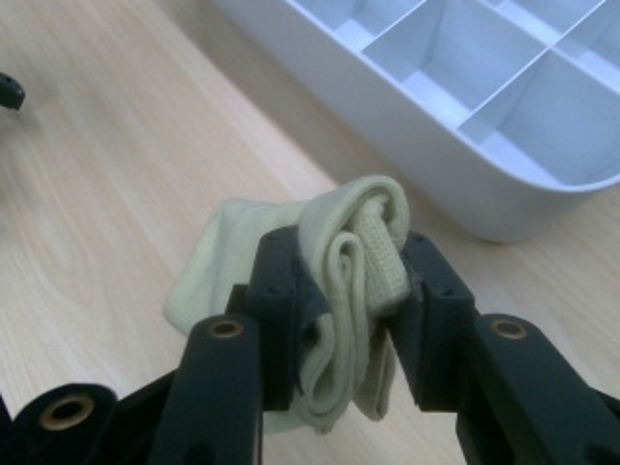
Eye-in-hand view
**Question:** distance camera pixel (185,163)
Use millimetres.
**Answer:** The distance from the camera to pixel (185,163) is 263 mm.

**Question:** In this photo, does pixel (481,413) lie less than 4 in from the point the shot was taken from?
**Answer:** Yes.

